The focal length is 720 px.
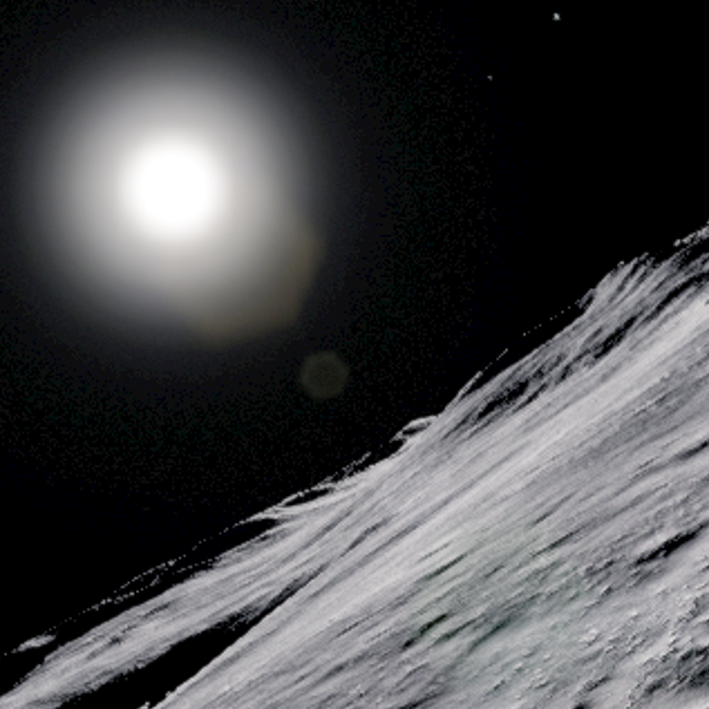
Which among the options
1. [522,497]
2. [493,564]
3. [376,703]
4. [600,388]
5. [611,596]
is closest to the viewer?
[611,596]

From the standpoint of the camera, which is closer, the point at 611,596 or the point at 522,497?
the point at 611,596

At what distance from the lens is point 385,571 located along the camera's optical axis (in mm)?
19928

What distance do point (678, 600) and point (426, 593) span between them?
23.1 feet

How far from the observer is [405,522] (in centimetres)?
6633

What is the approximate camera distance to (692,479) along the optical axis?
912 centimetres

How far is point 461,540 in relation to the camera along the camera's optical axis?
51.7ft

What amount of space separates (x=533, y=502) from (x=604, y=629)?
8.53 metres

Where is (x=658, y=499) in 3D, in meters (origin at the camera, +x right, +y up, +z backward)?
(3.99, -1.97, -9.17)

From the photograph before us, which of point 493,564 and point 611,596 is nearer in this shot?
point 611,596

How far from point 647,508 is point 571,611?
2508 mm

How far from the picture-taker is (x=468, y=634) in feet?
28.3

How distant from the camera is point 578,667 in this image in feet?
19.2

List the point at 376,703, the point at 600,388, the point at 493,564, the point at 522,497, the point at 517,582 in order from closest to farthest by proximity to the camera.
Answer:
the point at 376,703, the point at 517,582, the point at 493,564, the point at 522,497, the point at 600,388

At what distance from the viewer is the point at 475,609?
9484 millimetres

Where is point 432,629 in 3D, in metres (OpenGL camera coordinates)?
(1.13, -3.98, -9.81)

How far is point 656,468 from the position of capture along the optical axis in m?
10.8

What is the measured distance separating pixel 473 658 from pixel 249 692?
7.74 metres

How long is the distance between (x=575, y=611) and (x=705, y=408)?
7.27 m

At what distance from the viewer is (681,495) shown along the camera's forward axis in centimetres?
877

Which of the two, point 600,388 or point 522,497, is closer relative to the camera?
point 522,497

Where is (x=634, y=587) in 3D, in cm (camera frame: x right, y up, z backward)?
(278, -235, -684)

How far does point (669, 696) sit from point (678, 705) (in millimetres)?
173
